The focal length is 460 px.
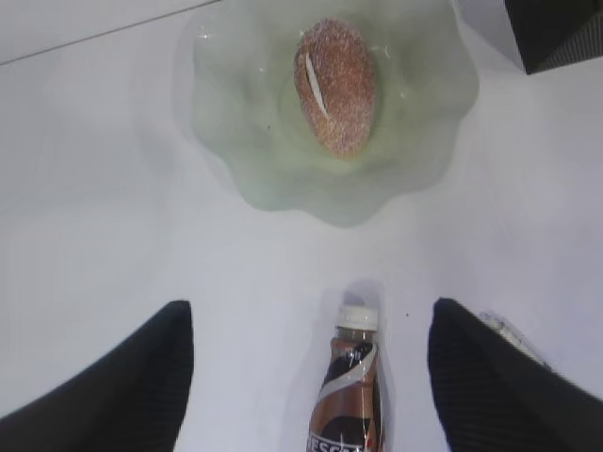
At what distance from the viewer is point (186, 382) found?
112 millimetres

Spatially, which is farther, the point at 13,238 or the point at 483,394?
the point at 13,238

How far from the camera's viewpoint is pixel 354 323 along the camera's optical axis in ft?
1.149

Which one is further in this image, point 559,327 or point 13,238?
point 13,238

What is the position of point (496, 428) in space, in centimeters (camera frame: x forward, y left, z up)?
(8.3, -3.5, -3.9)

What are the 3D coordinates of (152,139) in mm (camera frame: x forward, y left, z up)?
(414, 134, 63)

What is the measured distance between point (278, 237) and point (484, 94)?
0.213 meters

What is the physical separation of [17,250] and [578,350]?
1.568 feet

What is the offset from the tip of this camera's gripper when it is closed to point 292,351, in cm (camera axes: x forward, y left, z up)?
(26.6, 1.1, -8.6)

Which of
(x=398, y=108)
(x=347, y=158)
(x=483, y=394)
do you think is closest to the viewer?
(x=483, y=394)

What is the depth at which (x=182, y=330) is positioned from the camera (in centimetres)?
10.7

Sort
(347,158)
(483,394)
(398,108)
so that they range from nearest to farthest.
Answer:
1. (483,394)
2. (347,158)
3. (398,108)

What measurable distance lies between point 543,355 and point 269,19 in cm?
35.0

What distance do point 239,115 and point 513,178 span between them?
0.233 metres

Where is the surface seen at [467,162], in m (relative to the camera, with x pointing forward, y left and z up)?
(0.390, -0.139, 0.041)

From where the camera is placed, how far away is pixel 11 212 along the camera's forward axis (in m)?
0.418

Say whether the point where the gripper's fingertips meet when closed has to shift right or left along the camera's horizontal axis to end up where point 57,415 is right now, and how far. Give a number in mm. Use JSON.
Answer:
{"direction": "left", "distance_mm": 39}

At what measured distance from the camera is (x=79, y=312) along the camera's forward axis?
40.4 cm

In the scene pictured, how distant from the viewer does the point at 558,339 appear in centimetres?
37.0

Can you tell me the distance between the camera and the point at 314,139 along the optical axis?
400 millimetres

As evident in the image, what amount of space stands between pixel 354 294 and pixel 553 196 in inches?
7.12

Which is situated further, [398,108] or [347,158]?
[398,108]

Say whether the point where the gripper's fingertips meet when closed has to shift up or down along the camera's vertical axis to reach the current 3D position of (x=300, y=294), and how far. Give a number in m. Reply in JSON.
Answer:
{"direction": "down", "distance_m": 0.039}

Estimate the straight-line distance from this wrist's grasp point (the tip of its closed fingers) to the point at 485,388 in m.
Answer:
0.046

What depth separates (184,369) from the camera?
110 millimetres

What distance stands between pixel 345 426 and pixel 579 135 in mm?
297

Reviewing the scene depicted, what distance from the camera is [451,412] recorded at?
0.344 ft
